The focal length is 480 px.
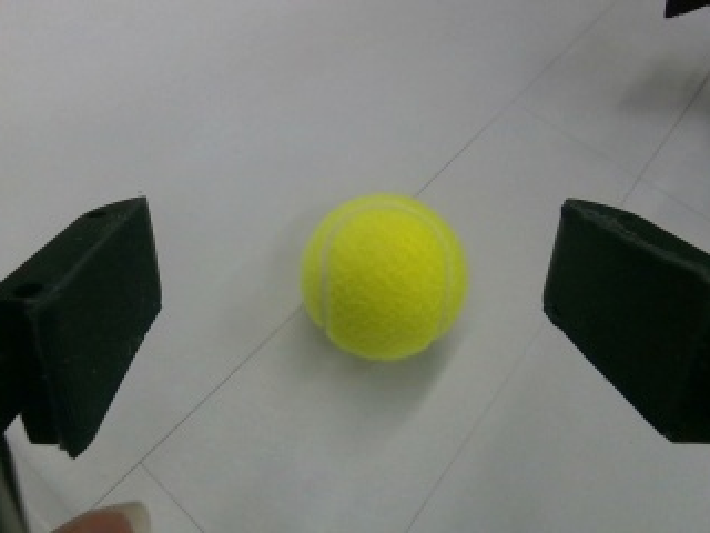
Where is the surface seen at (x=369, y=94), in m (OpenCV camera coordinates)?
(0.009, -0.111, 0.312)

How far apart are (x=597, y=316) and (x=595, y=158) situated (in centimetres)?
26.3

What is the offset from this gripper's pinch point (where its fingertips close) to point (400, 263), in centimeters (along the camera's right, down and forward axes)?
(1.8, 0.3, 6.3)

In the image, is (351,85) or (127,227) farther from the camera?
(351,85)

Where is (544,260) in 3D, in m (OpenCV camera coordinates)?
(0.101, -0.003, 0.264)

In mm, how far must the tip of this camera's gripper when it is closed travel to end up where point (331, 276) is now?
70

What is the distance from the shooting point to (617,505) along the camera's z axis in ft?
0.665

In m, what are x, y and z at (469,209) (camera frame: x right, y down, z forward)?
(0.063, -0.032, 0.273)

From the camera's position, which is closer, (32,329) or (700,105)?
(32,329)

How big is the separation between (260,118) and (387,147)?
7.7 cm

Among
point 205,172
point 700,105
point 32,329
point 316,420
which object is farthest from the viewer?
point 700,105

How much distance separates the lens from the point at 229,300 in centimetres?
21.7

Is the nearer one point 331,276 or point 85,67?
point 331,276

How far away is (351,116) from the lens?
0.298 m

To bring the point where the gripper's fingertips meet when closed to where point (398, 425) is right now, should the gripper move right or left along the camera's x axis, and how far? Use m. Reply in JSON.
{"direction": "right", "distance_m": 0.021}

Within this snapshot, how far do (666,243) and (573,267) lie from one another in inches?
0.67

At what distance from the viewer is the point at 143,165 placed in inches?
9.82

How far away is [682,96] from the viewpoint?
36.9cm

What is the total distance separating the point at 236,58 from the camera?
0.308 m

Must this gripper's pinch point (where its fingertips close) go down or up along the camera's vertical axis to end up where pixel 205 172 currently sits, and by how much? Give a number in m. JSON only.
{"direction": "up", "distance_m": 0.046}

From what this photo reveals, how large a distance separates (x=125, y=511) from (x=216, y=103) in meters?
0.220

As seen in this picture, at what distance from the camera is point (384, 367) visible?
0.215 meters

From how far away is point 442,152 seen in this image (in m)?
0.295

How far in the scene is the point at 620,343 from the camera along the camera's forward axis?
85mm

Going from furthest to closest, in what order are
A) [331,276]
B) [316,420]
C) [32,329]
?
[316,420] > [331,276] > [32,329]

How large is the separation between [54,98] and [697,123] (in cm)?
42.3

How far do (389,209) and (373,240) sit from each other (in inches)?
0.64
